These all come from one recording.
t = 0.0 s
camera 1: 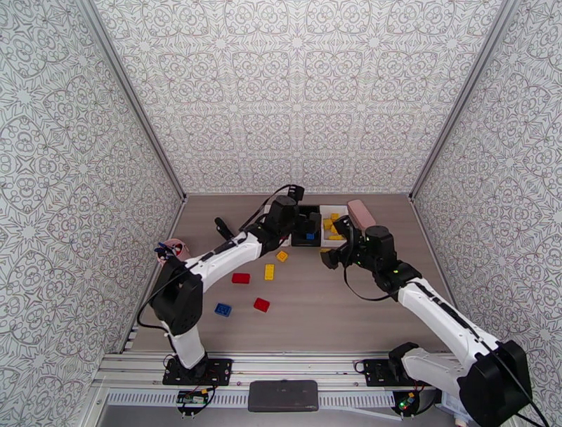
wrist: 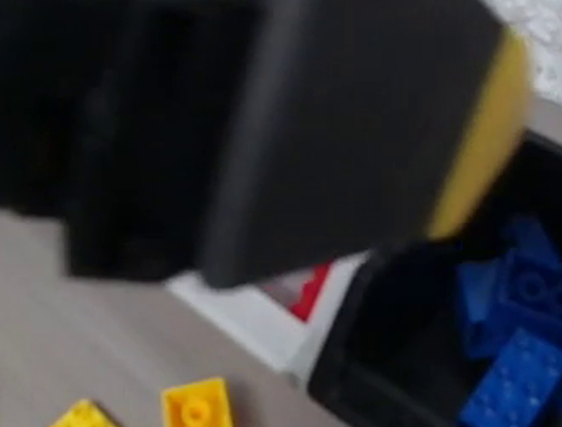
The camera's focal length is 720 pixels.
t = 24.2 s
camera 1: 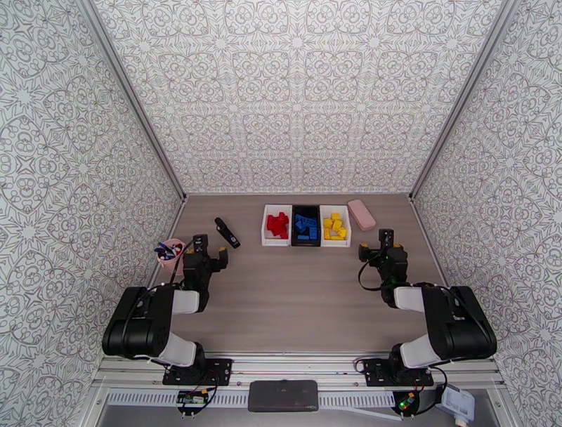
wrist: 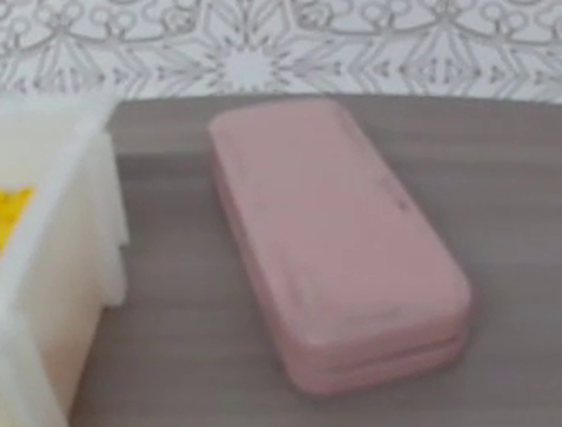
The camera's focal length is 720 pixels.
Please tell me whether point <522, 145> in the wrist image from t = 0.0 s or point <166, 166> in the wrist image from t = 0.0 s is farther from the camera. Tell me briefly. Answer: That would be point <522, 145> in the wrist image from t = 0.0 s.
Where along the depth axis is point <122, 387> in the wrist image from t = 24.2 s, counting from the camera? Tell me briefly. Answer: Its depth is about 24.5 centimeters.
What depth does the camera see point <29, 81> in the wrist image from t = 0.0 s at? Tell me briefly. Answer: 10.2 centimeters or so.
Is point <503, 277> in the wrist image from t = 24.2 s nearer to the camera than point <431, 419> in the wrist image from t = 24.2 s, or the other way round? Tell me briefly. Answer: Point <431, 419> in the wrist image from t = 24.2 s is the nearer one.
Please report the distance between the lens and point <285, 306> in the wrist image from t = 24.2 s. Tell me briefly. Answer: Maybe 23.6 centimeters.
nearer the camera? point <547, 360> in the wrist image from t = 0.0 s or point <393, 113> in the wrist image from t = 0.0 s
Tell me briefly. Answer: Point <393, 113> in the wrist image from t = 0.0 s.
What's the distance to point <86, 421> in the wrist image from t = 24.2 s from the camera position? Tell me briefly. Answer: Depth: 23.3 centimeters.
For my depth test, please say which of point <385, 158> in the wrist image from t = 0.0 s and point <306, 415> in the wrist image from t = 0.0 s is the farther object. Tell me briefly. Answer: Point <306, 415> in the wrist image from t = 0.0 s is deeper.
